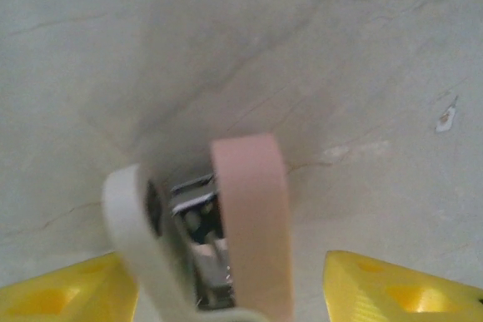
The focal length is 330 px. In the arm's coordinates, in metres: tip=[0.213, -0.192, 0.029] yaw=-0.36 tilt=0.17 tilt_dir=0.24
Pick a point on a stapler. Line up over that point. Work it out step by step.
Stapler: pixel (246, 226)
Where the gripper would land: (231, 267)
Offset right in the picture ≈ 0.002 m
Offset up in the picture ≈ 0.021 m
Picture right, in the arm's axes = (cos(yaw), sin(yaw)) = (cos(-0.36), sin(-0.36)) = (0.936, -0.352)
Picture up, in the arm's axes = (-sin(yaw), cos(yaw)) = (0.352, 0.936)
Move = offset right × picture right + offset up × picture up = 0.002 × (0.936, -0.352) + 0.021 × (0.352, 0.936) = (0.009, 0.019) m
Target = tip + move = (0.213, -0.192) + (0.009, 0.019) = (0.222, -0.173) m
Distance to move = √(0.009² + 0.019²) = 0.021 m
Lined up before the move (within 0.02 m)? 0.021 ≥ 0.02, so no
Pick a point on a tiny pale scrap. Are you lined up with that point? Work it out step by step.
Tiny pale scrap: pixel (444, 116)
Where the gripper would land: (231, 267)
Offset right in the picture ≈ 0.067 m
Offset up in the picture ≈ 0.039 m
Picture right, in the arm's axes = (cos(yaw), sin(yaw)) = (cos(-0.36), sin(-0.36)) = (0.936, -0.352)
Picture up, in the arm's axes = (-sin(yaw), cos(yaw)) = (0.352, 0.936)
Move = offset right × picture right + offset up × picture up = 0.067 × (0.936, -0.352) + 0.039 × (0.352, 0.936) = (0.076, 0.013) m
Target = tip + move = (0.213, -0.192) + (0.076, 0.013) = (0.289, -0.179) m
Distance to move = √(0.076² + 0.013²) = 0.077 m
Lined up (within 0.02 m)? 0.077 ≥ 0.02, so no
